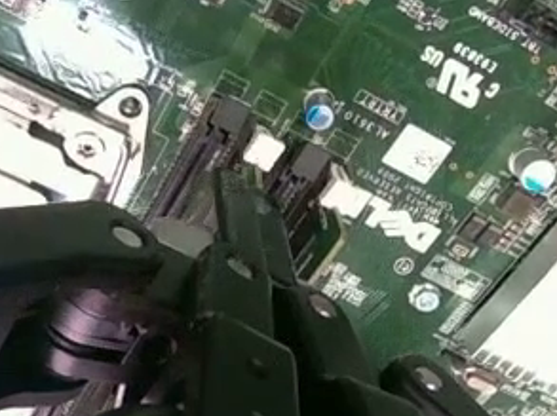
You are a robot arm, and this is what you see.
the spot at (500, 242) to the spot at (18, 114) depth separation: 2.9 cm
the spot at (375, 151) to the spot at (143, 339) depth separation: 7.1 cm
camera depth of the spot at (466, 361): 21.9 cm
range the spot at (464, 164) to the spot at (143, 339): 10.4 cm
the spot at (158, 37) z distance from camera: 17.0 cm
